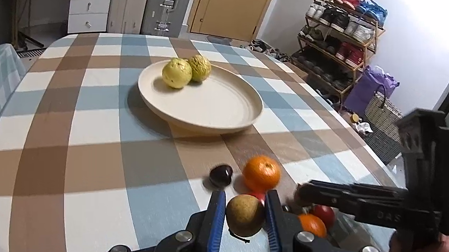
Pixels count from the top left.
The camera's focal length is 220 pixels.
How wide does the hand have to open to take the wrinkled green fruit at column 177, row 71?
2.5 in
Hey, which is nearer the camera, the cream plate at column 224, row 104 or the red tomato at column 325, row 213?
The red tomato
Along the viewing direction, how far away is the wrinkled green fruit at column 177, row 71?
15.7 in
